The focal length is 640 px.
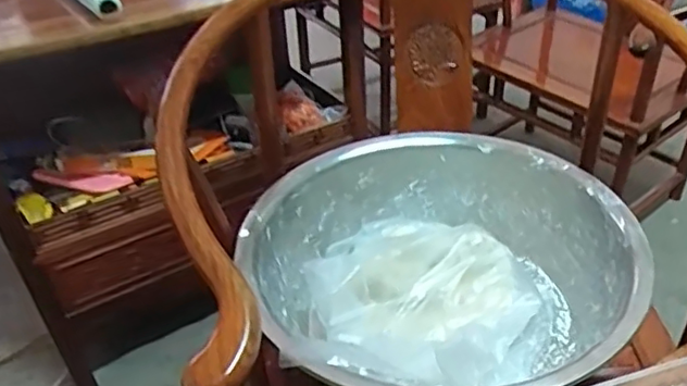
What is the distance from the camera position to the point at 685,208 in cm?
158.7

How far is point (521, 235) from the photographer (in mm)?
956

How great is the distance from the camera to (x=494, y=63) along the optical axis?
1.678m

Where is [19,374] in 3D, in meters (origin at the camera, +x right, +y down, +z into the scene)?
(-0.632, 0.362, 1.344)

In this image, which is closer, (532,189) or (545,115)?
(532,189)

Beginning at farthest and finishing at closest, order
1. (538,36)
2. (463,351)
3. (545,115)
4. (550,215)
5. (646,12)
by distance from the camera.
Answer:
(545,115)
(538,36)
(550,215)
(646,12)
(463,351)

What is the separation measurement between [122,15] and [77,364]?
2.350ft

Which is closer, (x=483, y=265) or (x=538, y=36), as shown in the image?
(x=483, y=265)

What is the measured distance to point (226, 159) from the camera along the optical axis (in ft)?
4.155

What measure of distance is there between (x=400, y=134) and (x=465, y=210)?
6.27 inches

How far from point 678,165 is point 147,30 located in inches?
52.54

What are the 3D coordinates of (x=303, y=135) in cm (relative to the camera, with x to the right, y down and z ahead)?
(-7.3, -11.2, 130.1)

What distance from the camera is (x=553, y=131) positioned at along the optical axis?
5.837 feet

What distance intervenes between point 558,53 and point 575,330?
1077mm

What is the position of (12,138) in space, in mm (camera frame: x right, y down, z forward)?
(-580, -92, 1246)

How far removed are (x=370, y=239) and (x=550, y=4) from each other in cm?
109.6

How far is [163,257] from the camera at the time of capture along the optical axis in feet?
3.950

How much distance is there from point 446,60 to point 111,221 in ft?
2.050

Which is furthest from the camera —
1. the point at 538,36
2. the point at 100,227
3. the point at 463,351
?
the point at 538,36

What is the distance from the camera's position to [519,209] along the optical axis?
37.49 inches

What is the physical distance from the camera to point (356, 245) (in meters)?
0.894

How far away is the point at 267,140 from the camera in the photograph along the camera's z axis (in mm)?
1153

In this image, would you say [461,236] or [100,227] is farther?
[100,227]
